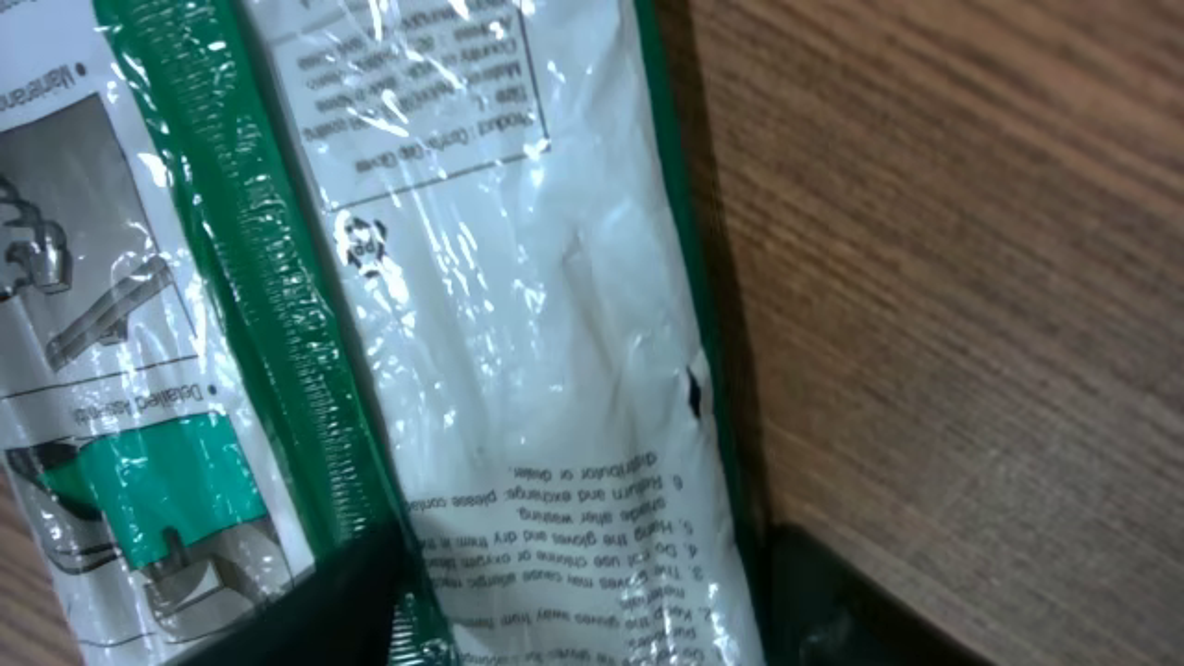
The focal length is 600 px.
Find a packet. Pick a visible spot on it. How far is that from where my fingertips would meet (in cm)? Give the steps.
Where the fingertips would meet: pixel (585, 551), depth: about 9.5 cm
Packet: pixel (463, 104), depth: about 7.4 cm
Ahead = object depth - fingertip depth = 7.4 - 9.5 = -2.1 cm
Right of the fingertips: about -1.5 cm
Down from the fingertips: about -6.3 cm
Distance = sqrt(ahead^2 + right^2 + down^2) = sqrt((-2.1)^2 + (-1.5)^2 + (-6.3)^2) = 6.8 cm
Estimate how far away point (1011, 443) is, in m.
0.087
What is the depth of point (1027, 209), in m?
0.080
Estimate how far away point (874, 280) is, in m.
0.086
